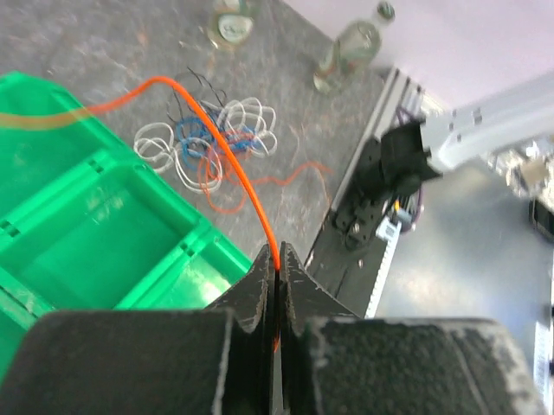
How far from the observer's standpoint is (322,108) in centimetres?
59.0

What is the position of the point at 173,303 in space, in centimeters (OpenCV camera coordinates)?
(-12.5, 10.9, 38.8)

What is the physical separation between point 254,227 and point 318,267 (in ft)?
0.35

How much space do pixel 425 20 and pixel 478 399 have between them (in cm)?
72.7

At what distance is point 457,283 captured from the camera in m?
0.58

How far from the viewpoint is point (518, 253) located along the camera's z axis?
0.67 metres

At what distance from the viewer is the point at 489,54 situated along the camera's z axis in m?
0.61

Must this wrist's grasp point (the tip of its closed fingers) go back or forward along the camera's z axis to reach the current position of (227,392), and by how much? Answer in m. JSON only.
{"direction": "back", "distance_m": 0.113}

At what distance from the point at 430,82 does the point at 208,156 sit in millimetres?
515

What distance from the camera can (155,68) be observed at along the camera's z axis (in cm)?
48.2

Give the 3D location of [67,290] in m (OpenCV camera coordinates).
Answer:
(-0.225, 0.087, 0.352)

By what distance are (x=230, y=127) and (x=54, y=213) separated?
0.26m

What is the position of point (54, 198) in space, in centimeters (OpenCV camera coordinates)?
(-20.8, -0.9, 30.7)

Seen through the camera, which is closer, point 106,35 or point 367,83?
point 106,35

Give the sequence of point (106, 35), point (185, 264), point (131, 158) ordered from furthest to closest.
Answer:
point (106, 35)
point (131, 158)
point (185, 264)

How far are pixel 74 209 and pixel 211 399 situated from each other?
368mm

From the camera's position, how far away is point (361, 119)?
620 millimetres

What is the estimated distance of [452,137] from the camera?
0.40m

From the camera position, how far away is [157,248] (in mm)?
404

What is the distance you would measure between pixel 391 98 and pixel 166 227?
0.50 metres

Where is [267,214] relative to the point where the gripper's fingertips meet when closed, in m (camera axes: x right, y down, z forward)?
(-0.019, -0.010, 0.330)

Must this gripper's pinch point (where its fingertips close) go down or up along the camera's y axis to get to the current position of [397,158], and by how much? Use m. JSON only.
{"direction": "up", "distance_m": 0.084}

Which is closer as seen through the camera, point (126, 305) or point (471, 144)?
point (126, 305)

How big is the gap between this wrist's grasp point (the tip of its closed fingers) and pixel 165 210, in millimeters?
284

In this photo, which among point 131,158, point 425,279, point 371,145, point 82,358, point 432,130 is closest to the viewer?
point 82,358

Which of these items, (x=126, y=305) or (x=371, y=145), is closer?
(x=126, y=305)

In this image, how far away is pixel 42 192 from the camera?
303 mm
